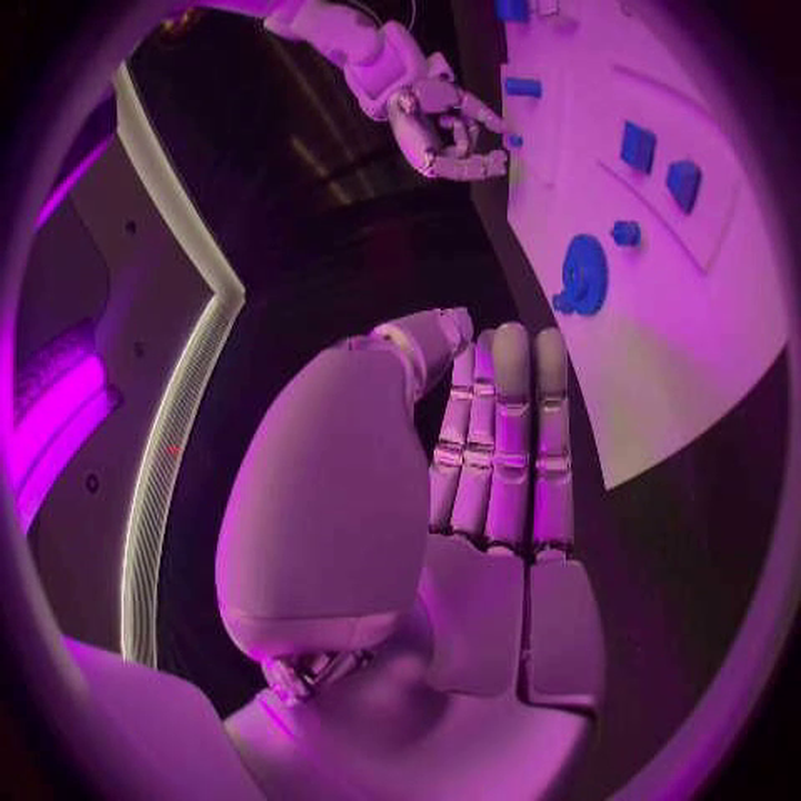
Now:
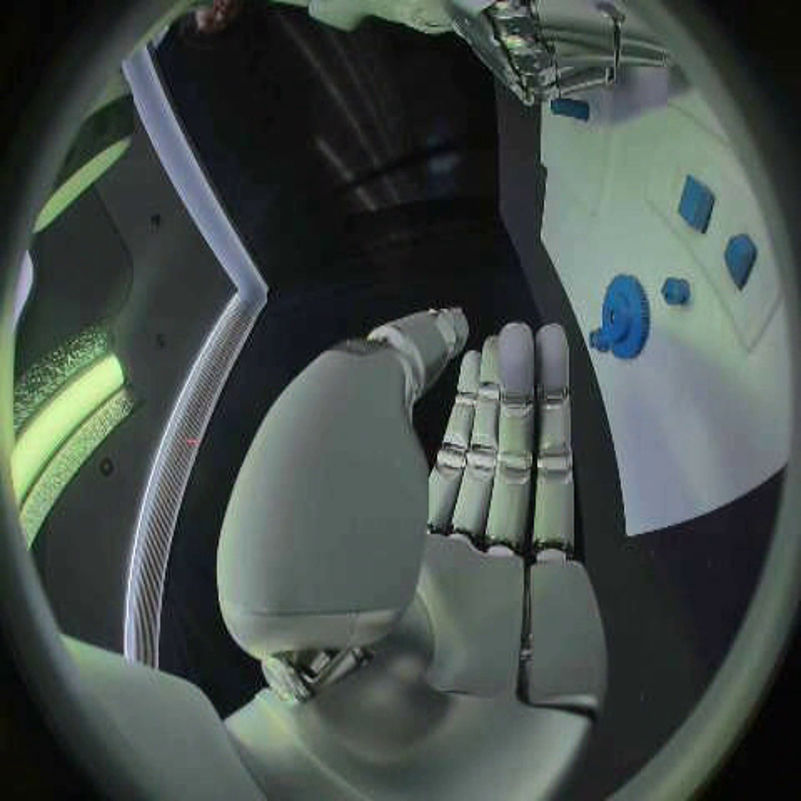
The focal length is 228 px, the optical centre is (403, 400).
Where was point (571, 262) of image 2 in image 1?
[535, 236]
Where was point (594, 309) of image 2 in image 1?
[556, 274]
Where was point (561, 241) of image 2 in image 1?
[525, 217]
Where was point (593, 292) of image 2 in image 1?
[554, 258]
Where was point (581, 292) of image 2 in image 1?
[544, 261]
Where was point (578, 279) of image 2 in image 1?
[541, 251]
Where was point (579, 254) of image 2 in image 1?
[541, 226]
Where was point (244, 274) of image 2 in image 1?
[221, 277]
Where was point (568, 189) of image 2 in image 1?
[528, 166]
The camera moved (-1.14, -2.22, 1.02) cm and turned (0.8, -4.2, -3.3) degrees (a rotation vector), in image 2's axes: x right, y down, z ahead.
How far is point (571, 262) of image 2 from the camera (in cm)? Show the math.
Match in image 1: (535, 236)
Lens distortion: too large to triangulate
Estimated depth ≈ 23.6 cm
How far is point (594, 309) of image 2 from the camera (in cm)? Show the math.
Match in image 1: (556, 274)
Lens distortion: too large to triangulate
Estimated depth ≈ 19.8 cm
